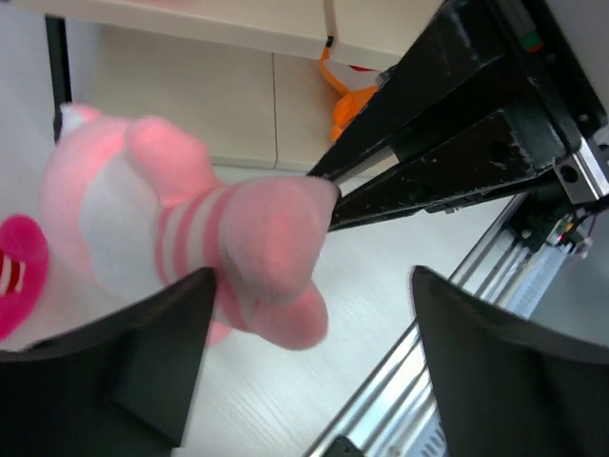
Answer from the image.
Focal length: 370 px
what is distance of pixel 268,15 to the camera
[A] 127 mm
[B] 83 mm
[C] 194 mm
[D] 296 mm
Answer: D
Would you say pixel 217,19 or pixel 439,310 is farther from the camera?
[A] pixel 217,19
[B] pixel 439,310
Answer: A
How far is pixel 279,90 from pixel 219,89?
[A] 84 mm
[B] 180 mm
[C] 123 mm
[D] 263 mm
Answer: A
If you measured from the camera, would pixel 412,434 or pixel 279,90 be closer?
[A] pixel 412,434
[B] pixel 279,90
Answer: A
